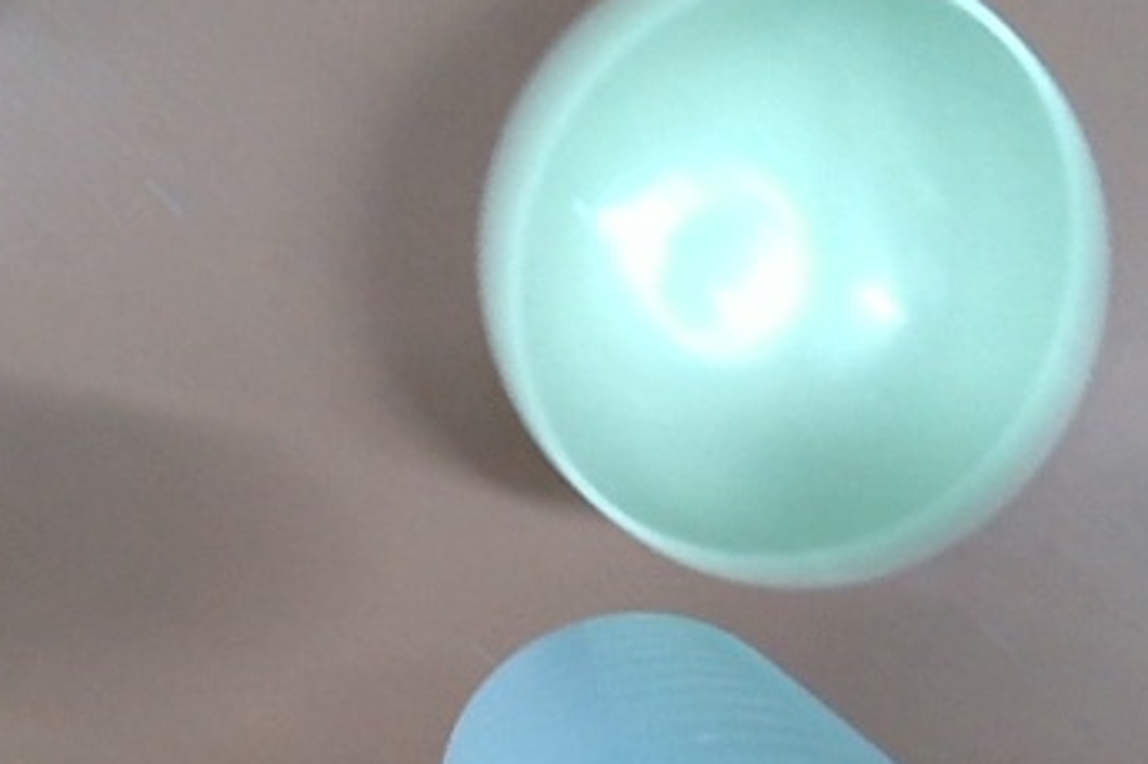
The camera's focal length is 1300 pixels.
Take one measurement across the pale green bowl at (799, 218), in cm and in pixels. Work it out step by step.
Physical size ~ 13.6 cm
Edges: (573, 482), (1016, 39)
Apparent size = sqrt((1016 - 573)**2 + (482 - 39)**2) = 626 px
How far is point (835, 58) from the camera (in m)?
0.302
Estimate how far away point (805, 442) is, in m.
0.321
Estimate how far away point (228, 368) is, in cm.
32.4
